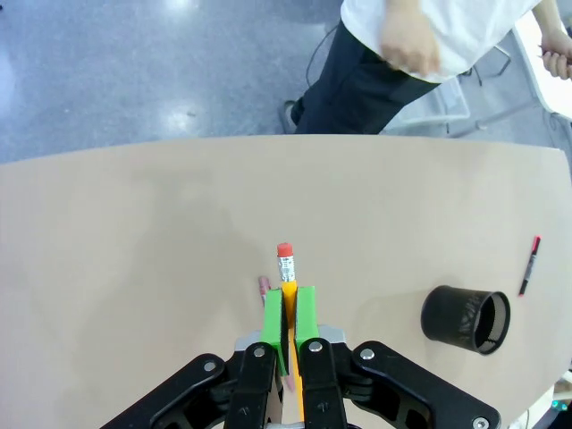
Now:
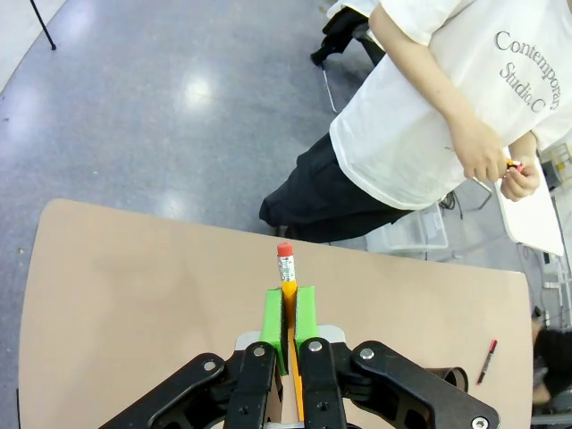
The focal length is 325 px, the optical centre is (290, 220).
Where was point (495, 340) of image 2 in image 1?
[538, 237]
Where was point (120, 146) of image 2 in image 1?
[86, 74]
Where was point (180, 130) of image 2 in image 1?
[148, 38]
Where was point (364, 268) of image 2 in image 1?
[355, 161]
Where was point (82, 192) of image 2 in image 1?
[57, 135]
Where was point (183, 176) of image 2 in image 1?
[159, 84]
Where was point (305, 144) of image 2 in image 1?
[290, 19]
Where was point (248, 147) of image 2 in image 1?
[227, 37]
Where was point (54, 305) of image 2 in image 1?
out of view
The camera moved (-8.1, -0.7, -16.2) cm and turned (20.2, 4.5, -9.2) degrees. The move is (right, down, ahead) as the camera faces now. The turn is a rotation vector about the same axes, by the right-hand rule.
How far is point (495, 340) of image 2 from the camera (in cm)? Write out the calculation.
Match in image 1: (538, 237)
Lens distortion: too large to triangulate
Depth ≈ 66.0 cm
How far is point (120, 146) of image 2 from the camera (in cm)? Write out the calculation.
Match in image 1: (86, 74)
Lens distortion: too large to triangulate
Depth ≈ 135.6 cm
